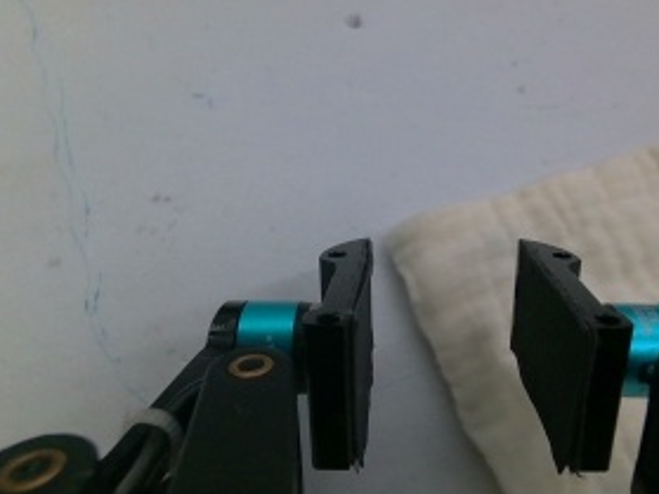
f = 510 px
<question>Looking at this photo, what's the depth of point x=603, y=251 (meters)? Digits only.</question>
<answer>0.129</answer>
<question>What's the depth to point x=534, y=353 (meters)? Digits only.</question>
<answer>0.084</answer>
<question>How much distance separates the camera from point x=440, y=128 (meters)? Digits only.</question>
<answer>0.149</answer>
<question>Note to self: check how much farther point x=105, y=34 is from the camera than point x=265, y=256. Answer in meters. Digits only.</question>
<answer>0.036</answer>
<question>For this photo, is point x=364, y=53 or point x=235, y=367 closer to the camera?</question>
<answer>point x=235, y=367</answer>
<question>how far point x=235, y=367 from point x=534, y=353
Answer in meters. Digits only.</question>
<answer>0.050</answer>
